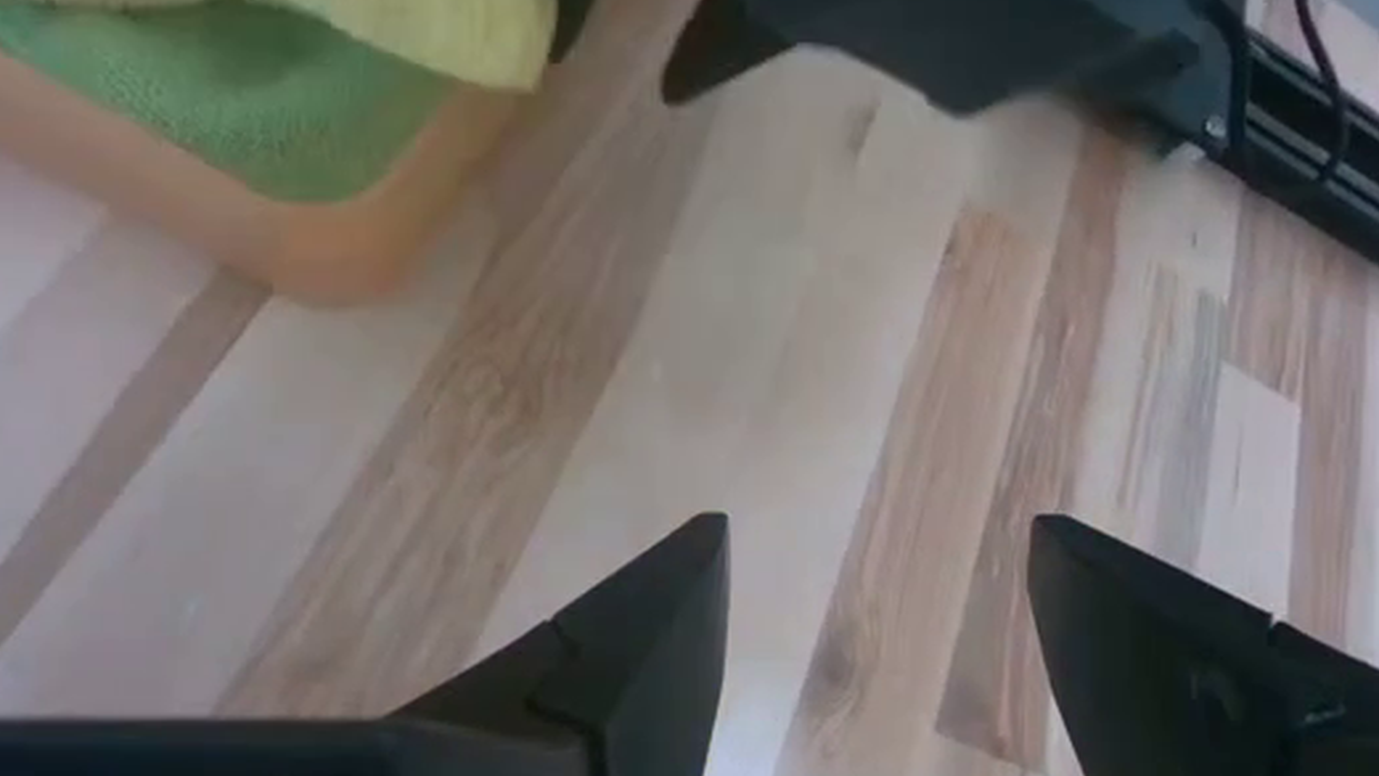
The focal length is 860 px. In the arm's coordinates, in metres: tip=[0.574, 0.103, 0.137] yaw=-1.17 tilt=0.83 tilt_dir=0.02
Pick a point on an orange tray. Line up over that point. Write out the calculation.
Orange tray: pixel (348, 218)
Going straight down, the gripper lands at: (638, 652)
Offset right in the picture ≈ -0.084 m
Offset up in the picture ≈ 0.083 m
Picture right, in the arm's axes = (cos(yaw), sin(yaw)) = (cos(-1.17), sin(-1.17)) = (0.390, -0.921)
Picture up, in the arm's axes = (-sin(yaw), cos(yaw)) = (0.921, 0.390)
Move = offset right × picture right + offset up × picture up = -0.084 × (0.390, -0.921) + 0.083 × (0.921, 0.390) = (0.044, 0.110) m
New position = tip + move = (0.574, 0.103) + (0.044, 0.110) = (0.618, 0.213) m
Length of the move = √(0.044² + 0.110²) = 0.118 m
Lined up already (within 0.02 m)? 0.118 ≥ 0.02, so no
